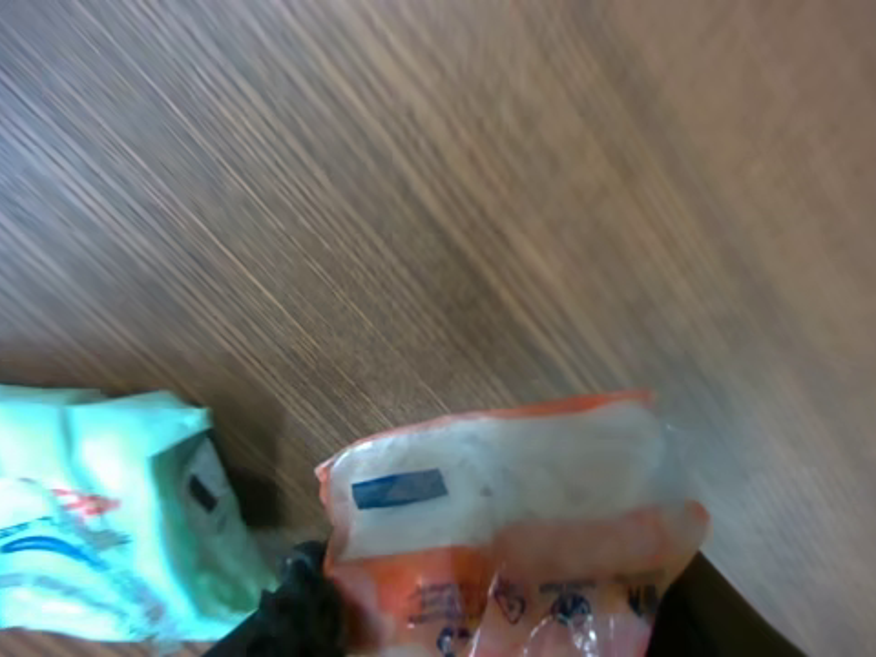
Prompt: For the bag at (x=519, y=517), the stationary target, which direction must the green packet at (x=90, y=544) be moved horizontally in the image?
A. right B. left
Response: A.

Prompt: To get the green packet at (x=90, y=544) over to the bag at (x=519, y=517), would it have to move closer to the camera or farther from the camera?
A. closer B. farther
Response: A.

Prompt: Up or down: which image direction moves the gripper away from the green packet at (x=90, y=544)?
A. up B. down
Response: A.

